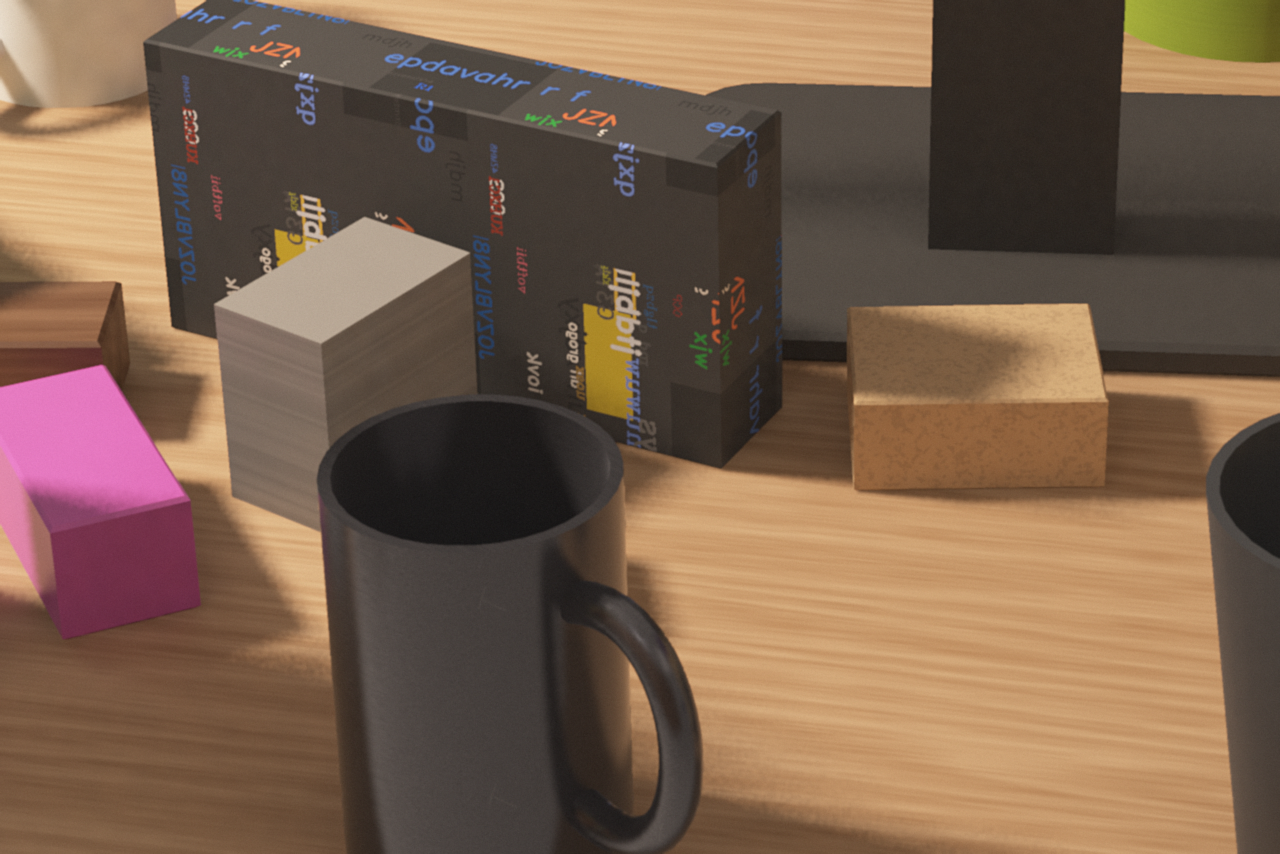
distance from the spot at (109, 350) to the block at (337, 354) - 10.1 cm
the mug at (493, 638)–the box at (975, 397) distance - 22.7 cm
the box at (975, 397) z distance from camera - 99.0 cm
